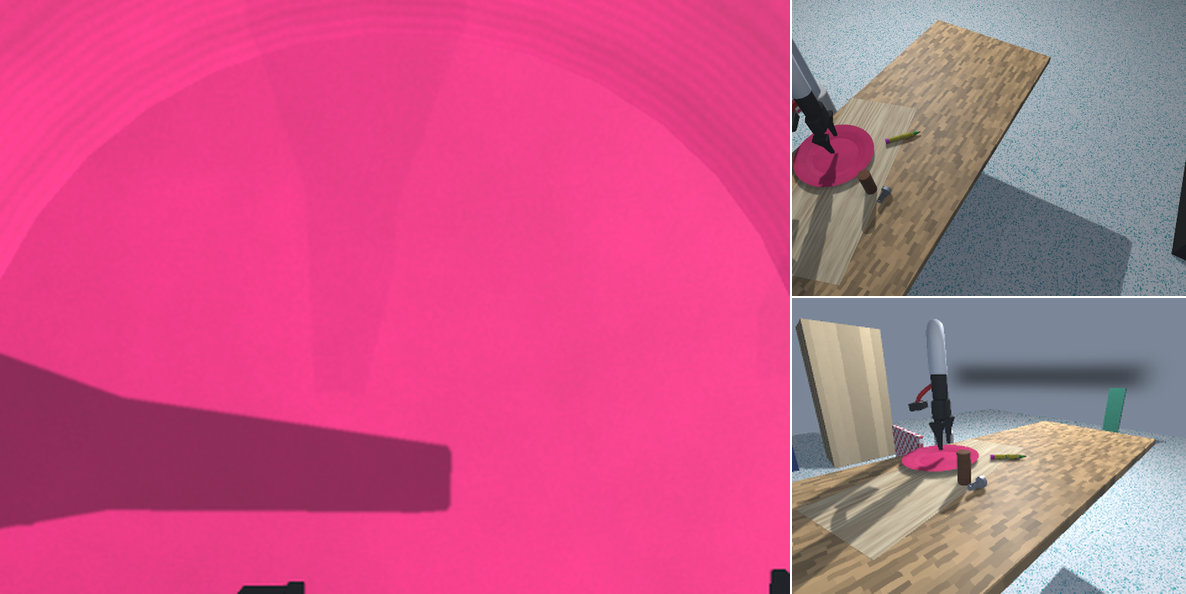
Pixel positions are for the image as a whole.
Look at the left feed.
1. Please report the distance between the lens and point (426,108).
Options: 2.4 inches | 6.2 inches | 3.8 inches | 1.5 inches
6.2 inches
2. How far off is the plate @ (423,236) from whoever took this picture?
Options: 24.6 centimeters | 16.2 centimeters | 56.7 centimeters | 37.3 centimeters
16.2 centimeters
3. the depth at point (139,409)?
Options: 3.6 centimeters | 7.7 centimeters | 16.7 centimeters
16.7 centimeters
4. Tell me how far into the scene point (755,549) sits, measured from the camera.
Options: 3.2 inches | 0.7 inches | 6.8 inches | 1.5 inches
6.8 inches
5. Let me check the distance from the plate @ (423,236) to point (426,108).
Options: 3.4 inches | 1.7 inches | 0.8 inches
0.8 inches
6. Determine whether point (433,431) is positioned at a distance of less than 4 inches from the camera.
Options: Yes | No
No
